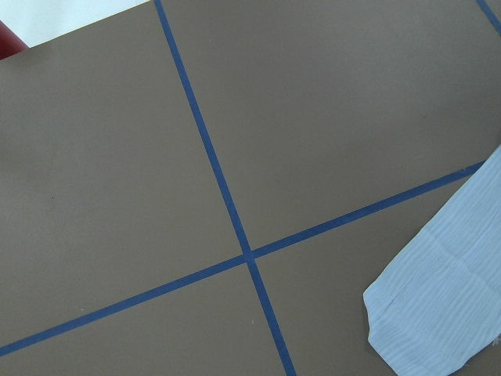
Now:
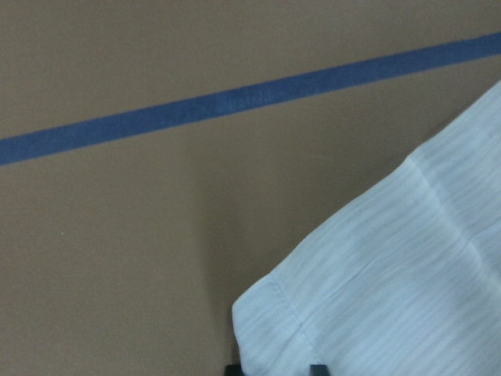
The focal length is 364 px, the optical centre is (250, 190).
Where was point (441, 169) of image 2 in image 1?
[437, 231]
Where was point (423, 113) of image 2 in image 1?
[425, 210]
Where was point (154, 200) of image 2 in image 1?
[325, 257]
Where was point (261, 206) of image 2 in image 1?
[366, 255]
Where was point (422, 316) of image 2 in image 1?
[445, 293]
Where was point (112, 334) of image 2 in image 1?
[318, 310]
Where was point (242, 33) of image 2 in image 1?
[346, 193]
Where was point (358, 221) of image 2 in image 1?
[407, 256]
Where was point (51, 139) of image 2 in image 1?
[287, 240]
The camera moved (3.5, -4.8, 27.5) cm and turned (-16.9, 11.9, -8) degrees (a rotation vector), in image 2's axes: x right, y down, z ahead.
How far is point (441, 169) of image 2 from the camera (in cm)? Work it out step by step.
In image 1: (437, 231)
Lens distortion: small
Without the rotation = (437, 231) rotated by (16.9, -11.9, 8) degrees = (350, 143)
Parallax in x = 350 - 441 = -91 px
Pixels from centre = 350 - 250 = 100 px
Depth = (focal length · move right - pixels from centre · move ahead) / parallax = (364 · 3.5 - 100 · 27.5) / (-91) = (1274 - 2750) / (-91) = -1476 / (-91) = 16.2 cm
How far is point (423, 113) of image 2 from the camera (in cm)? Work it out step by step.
In image 1: (425, 210)
Lens distortion: small
Without the rotation = (425, 210) rotated by (16.9, -11.9, 8) degrees = (344, 122)
Parallax in x = 344 - 423 = -79 px
Pixels from centre = 344 - 250 = 94 px
Depth = (focal length · move right - pixels from centre · move ahead) / parallax = (364 · 3.5 - 94 · 27.5) / (-79) = (1274 - 2585) / (-79) = -1311 / (-79) = 16.6 cm
